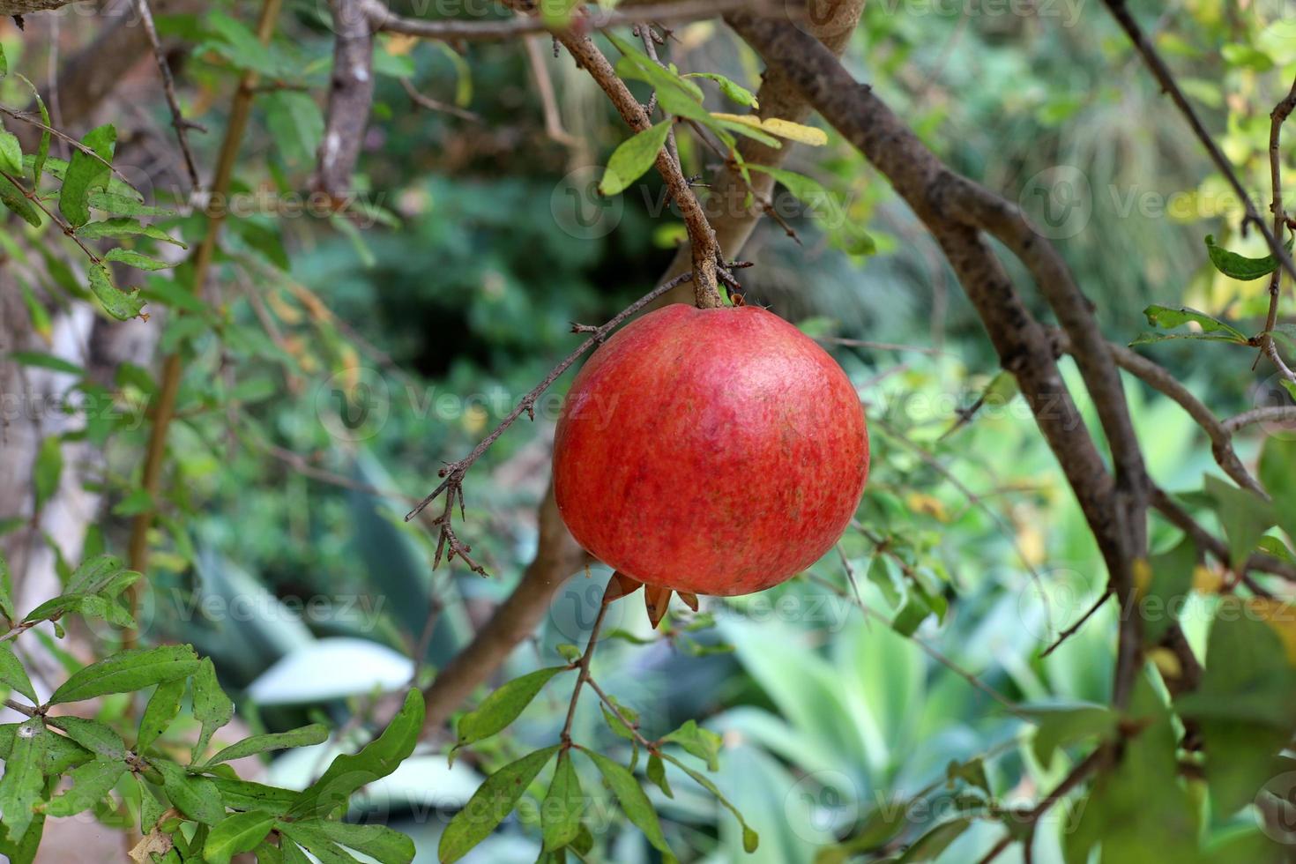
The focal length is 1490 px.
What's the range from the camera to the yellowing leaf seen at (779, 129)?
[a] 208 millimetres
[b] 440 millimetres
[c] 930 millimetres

[b] 440 millimetres

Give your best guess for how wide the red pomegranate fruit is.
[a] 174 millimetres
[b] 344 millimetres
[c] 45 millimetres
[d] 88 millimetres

[d] 88 millimetres

